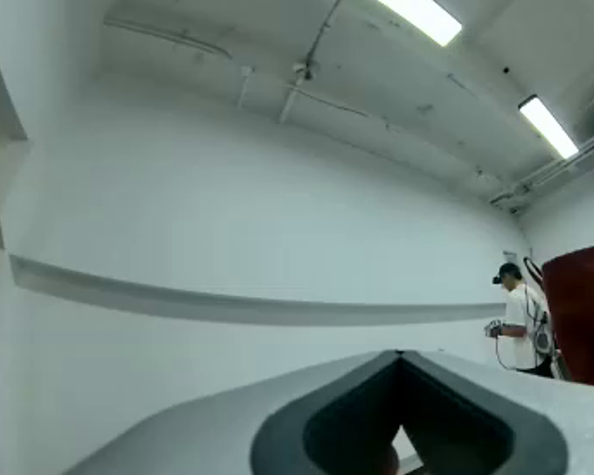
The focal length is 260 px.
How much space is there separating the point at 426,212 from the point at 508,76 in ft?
5.391

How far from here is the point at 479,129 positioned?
2.227m

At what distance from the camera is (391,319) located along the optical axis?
2.014 meters

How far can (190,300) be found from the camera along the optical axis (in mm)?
1687

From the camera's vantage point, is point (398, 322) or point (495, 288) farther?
point (495, 288)

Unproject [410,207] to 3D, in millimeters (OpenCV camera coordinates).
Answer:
(1122, -303, 2422)

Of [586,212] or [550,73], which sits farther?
[586,212]

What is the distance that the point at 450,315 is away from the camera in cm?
218.2

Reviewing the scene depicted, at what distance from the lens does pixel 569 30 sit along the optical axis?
3.205 ft

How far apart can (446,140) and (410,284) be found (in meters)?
1.717

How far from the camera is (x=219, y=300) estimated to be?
1742 millimetres

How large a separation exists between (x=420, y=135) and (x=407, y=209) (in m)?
0.782

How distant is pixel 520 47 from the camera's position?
132.9 centimetres

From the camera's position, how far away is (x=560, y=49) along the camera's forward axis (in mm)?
1154

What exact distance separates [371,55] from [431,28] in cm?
76.0

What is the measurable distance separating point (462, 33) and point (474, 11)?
213 millimetres

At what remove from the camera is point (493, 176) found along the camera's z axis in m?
2.429

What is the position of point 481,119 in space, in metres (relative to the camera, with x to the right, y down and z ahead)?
(1.868, -1.287, 2.102)

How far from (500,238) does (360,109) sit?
8.419 ft

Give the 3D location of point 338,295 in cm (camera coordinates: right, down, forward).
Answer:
(27.9, 41.4, 184.2)
